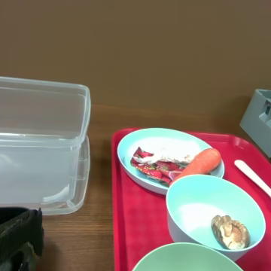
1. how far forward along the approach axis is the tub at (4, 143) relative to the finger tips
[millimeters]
~275 millimeters
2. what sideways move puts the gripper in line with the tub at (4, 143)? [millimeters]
255 millimeters left
